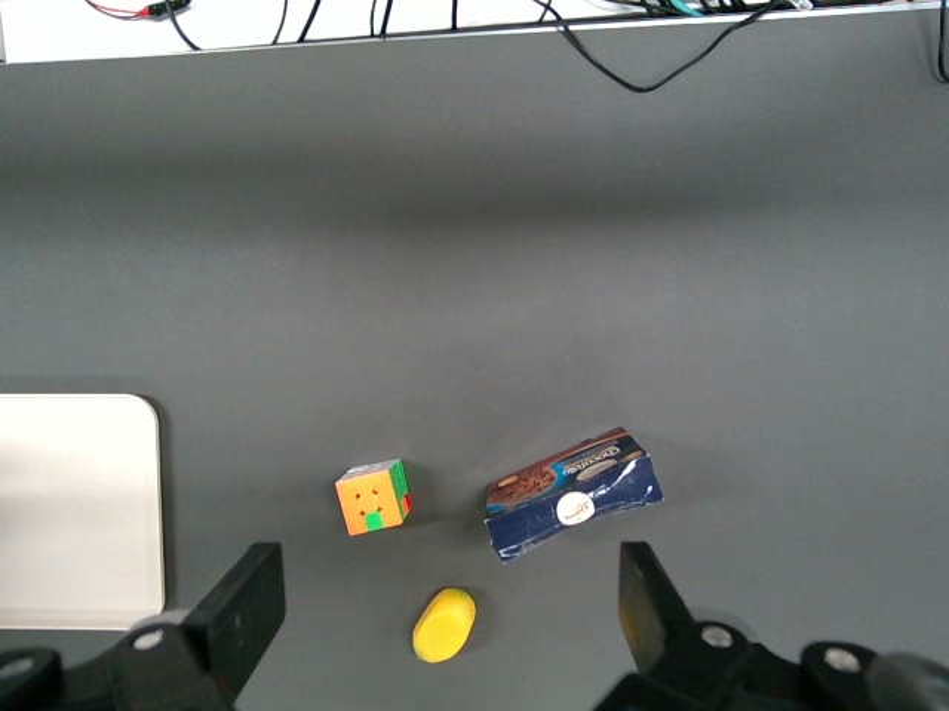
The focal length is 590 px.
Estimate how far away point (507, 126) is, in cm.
60.9
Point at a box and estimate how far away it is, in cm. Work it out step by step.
Location: (604, 474)
Opposite edges: (486, 524), (650, 459)
Apparent span = √((650 − 486)² + (524 − 459)²) = 176 px
Actual span ≈ 15.3 cm
Depth = focal length × actual span ÷ apparent span = 590 × 15.3 ÷ 176 = 51.3 cm
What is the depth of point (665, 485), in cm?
62.0
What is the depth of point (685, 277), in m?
0.61
